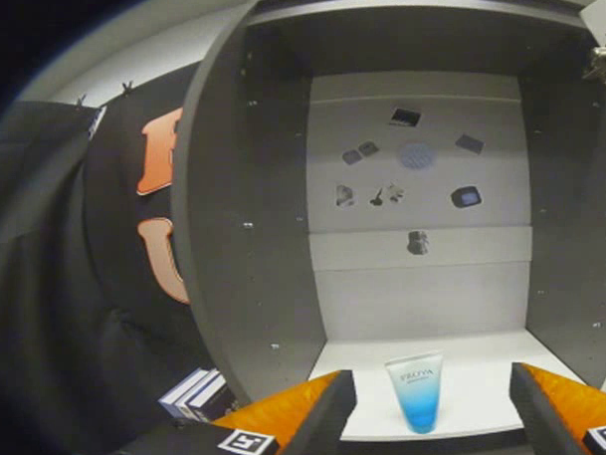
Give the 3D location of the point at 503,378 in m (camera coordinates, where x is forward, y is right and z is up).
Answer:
(0.334, 0.256, -0.238)

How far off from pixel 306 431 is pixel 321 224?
0.455 meters

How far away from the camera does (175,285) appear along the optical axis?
0.930m

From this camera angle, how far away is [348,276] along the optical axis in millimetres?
532

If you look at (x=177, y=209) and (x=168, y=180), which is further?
(x=168, y=180)

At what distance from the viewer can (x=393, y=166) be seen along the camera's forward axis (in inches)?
19.57

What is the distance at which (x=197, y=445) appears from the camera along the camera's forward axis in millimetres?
73

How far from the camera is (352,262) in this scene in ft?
1.731

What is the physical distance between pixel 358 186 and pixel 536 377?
44.5 cm

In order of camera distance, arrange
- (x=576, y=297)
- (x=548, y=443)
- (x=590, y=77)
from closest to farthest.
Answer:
(x=548, y=443)
(x=590, y=77)
(x=576, y=297)

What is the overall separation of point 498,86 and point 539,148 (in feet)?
0.527

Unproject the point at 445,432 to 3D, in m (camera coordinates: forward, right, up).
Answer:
(0.260, 0.132, -0.254)

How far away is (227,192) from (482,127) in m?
0.405

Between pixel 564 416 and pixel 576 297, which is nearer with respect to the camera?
pixel 564 416

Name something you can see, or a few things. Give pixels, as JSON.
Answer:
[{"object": "open cabinet", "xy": [422, 371]}]

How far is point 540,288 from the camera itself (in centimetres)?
38.8

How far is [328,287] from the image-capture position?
54.3cm

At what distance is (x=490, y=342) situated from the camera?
1.441 feet
